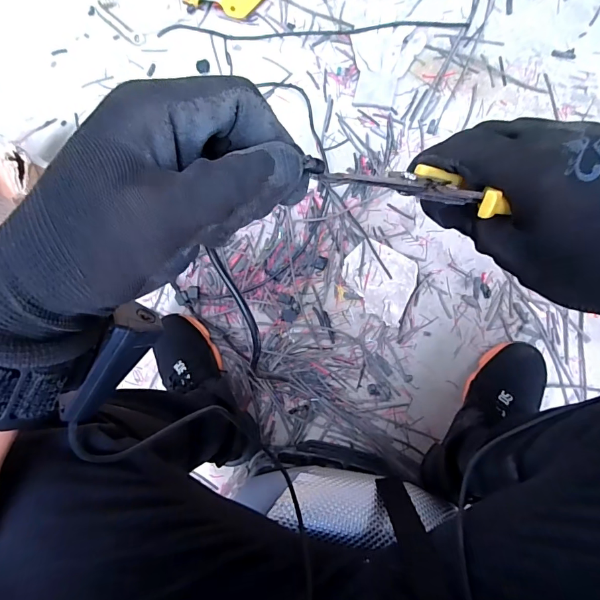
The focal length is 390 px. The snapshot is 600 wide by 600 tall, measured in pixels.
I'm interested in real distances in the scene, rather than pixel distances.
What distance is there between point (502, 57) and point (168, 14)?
653mm

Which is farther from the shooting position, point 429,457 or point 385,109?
point 385,109

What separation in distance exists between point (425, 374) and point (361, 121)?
0.469 m

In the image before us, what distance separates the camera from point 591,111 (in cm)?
67.5

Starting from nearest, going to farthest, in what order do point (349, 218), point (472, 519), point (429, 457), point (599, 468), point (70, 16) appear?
point (599, 468), point (472, 519), point (429, 457), point (349, 218), point (70, 16)

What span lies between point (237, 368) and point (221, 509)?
37.2cm

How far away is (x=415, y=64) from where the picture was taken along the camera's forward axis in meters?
0.713

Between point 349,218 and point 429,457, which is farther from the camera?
point 349,218

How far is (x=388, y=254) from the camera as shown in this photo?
669 mm

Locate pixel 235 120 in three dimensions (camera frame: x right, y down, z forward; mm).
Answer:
(-26, -72, 154)

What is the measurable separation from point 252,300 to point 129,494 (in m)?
0.452

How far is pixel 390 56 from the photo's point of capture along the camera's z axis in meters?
0.714

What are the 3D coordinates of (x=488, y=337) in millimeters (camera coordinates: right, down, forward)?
(313, 63, 655)

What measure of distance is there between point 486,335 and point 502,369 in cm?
8.6

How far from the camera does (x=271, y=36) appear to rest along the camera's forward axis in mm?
747

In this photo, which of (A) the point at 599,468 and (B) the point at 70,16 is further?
(B) the point at 70,16

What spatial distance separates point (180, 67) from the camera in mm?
754

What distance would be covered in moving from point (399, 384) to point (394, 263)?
0.205 meters

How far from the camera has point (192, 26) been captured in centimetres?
76.4

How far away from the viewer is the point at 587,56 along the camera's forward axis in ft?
2.265

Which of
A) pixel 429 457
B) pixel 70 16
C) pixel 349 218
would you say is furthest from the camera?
pixel 70 16

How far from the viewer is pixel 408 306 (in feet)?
2.203

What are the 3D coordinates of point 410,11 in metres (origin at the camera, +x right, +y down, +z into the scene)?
(0.207, -0.544, 0.724)
